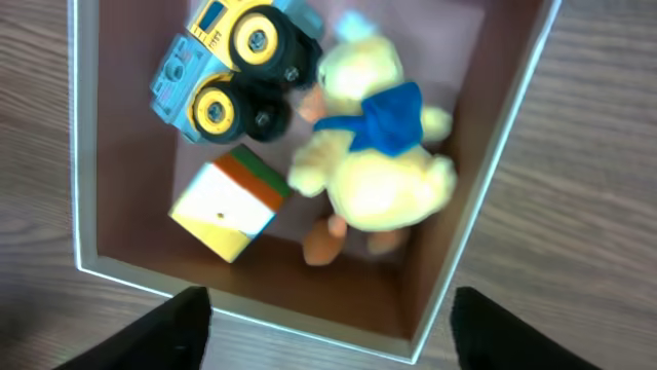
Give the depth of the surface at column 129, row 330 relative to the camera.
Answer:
6.7 cm
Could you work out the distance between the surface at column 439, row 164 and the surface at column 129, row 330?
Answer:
16.0 cm
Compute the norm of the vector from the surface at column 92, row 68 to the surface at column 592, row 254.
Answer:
33.2 cm
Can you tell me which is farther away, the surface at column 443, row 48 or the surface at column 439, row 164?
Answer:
the surface at column 443, row 48
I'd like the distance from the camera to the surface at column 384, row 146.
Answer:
18.0 cm
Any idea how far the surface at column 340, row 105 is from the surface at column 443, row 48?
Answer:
8.5 cm
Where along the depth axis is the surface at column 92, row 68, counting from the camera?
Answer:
15.6 cm
